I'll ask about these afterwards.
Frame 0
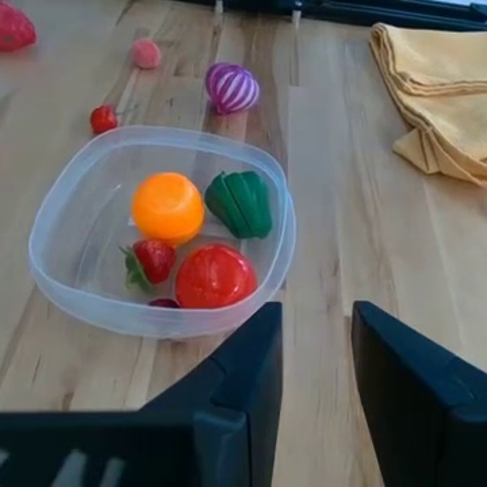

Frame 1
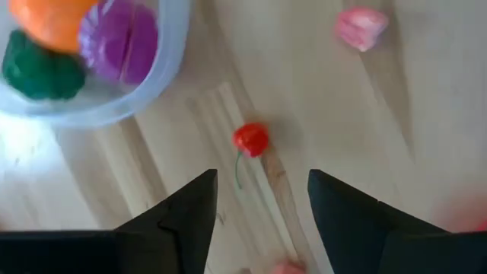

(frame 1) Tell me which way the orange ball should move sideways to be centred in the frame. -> right
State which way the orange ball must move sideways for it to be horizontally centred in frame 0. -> right
